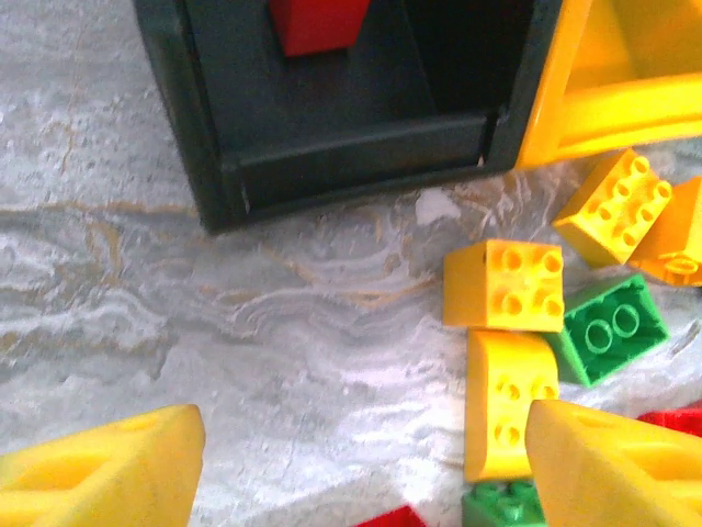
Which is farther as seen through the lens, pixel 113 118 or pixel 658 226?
pixel 658 226

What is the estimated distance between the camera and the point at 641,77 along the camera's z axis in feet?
0.745

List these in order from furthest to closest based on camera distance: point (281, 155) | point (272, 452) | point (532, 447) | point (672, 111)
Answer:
point (672, 111), point (272, 452), point (281, 155), point (532, 447)

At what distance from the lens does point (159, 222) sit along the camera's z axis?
0.168 m

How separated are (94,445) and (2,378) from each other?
0.112 metres

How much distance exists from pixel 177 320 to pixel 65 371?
1.64 inches

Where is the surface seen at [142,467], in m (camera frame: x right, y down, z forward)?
(-0.035, 0.033, 0.069)

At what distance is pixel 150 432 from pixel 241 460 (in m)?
0.099

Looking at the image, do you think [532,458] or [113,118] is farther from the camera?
[113,118]

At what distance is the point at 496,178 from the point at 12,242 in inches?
7.92

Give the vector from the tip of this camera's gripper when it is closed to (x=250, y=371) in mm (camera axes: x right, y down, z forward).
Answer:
(-43, 7, 75)

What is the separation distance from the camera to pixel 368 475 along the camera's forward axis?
17.3cm

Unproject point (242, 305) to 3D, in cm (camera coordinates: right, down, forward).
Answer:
(-4.5, 1.7, 17.1)

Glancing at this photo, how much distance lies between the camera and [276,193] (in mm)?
143

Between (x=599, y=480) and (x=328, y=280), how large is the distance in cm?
12.7

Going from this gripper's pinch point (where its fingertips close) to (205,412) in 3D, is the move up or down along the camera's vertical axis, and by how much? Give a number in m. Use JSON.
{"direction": "down", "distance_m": 0.021}

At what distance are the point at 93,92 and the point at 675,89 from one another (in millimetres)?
238

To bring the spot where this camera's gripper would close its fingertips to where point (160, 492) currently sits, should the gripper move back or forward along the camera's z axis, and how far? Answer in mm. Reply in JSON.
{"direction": "back", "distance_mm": 17}

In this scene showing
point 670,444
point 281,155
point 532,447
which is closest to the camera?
point 670,444

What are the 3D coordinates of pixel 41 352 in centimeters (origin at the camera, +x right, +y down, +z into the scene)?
(-11.3, 3.2, 15.3)

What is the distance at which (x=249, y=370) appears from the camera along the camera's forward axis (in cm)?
16.8

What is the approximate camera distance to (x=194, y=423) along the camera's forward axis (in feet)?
0.294

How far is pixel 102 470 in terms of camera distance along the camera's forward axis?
6.4cm

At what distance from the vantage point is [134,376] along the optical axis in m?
0.159

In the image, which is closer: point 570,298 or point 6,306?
point 6,306

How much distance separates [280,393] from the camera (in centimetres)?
17.0

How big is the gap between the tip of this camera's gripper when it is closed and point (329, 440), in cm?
8.7
